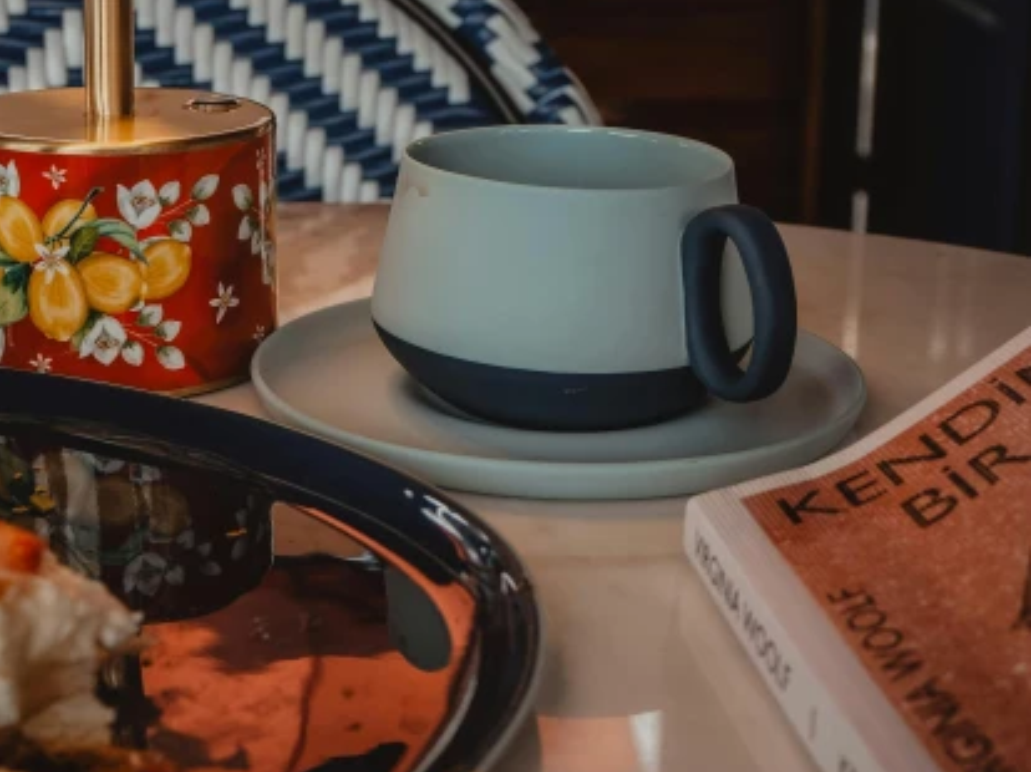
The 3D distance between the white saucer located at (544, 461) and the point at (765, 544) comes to 8.7 centimetres.
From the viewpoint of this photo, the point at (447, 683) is 59.9 centimetres away.
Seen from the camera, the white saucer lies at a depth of 71.7 centimetres.
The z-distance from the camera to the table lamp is 77.0 centimetres.
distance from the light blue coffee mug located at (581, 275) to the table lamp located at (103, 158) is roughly 13.9 centimetres
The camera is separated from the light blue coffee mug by 71.8 centimetres.
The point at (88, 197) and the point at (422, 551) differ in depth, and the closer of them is the point at (422, 551).
